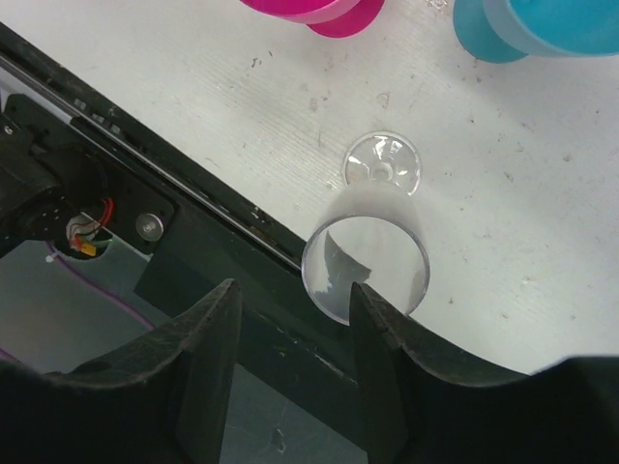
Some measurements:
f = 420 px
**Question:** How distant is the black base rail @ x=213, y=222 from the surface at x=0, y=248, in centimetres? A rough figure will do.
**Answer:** Just about 18 centimetres.

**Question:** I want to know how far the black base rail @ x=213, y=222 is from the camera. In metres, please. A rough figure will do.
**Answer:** I'd estimate 0.42 metres.

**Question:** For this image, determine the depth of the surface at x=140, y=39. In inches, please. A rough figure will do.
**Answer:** I'd say 15 inches.

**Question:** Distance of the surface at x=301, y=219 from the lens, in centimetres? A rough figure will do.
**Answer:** I'd estimate 40 centimetres.

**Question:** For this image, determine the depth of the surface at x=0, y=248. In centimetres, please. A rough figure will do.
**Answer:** The depth is 30 centimetres.

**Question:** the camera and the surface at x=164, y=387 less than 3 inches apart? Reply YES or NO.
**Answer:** YES

